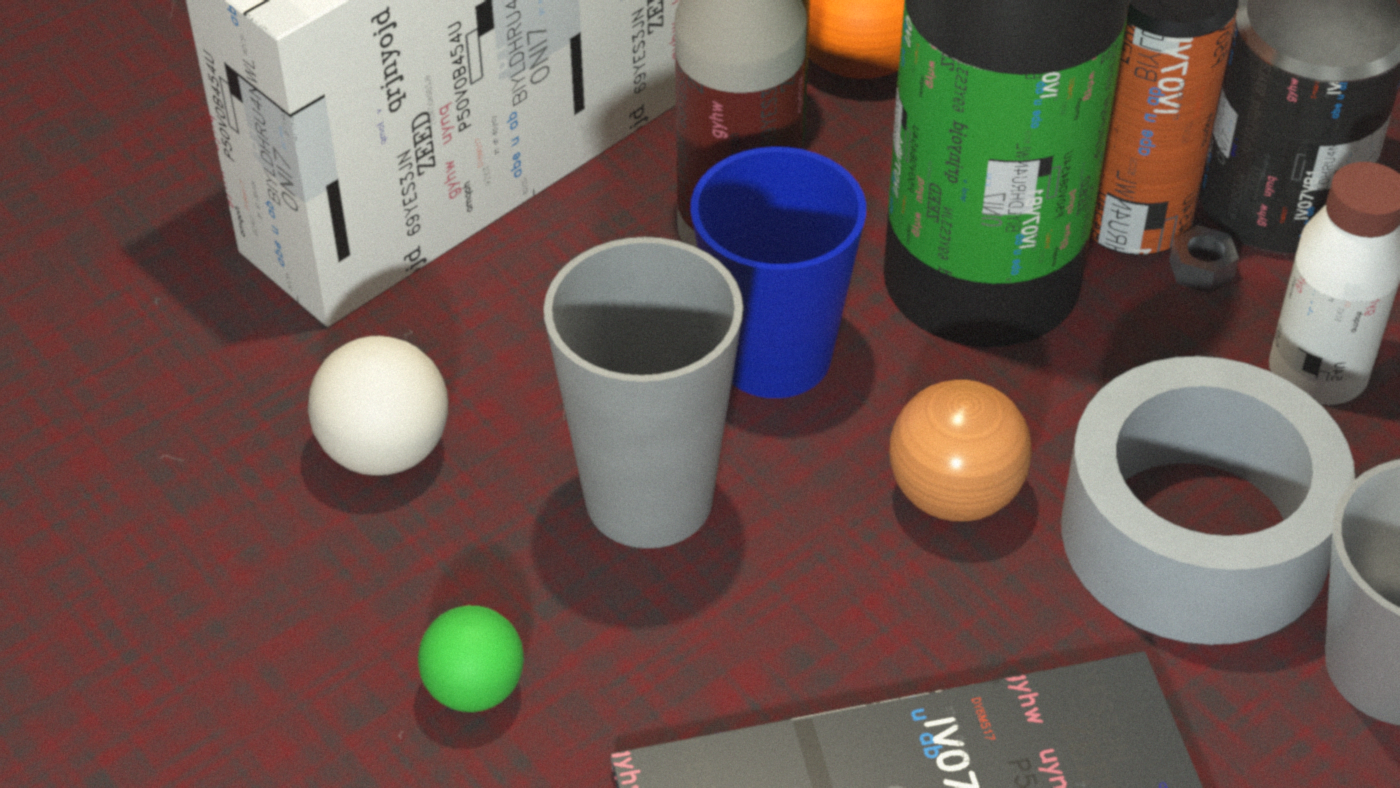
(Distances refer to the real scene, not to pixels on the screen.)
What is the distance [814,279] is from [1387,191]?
0.751ft

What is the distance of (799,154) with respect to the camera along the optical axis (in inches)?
38.72

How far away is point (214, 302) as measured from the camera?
3.450 ft

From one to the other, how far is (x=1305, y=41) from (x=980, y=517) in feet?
0.81

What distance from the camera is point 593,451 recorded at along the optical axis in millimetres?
917

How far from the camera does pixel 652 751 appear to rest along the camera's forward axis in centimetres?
88.4

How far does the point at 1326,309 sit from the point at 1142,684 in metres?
0.18

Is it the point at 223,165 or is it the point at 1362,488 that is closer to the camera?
the point at 1362,488

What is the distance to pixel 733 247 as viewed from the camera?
1.01 metres

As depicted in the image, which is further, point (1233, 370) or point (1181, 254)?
point (1181, 254)

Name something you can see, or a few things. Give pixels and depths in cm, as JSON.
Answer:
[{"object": "bottle", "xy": [1341, 286], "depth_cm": 95.8}, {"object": "ball", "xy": [470, 658], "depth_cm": 88.1}]

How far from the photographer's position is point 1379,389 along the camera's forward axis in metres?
1.01

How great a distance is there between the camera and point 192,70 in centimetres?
115.4

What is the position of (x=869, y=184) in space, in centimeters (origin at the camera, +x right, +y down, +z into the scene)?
(7.8, -9.7, 110.0)

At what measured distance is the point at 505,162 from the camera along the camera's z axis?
106.5 centimetres

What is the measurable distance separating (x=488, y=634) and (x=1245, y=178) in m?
0.40

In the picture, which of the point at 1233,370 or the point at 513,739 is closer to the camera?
the point at 513,739

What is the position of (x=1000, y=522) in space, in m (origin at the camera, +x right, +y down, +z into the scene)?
(0.122, 0.052, 0.968)
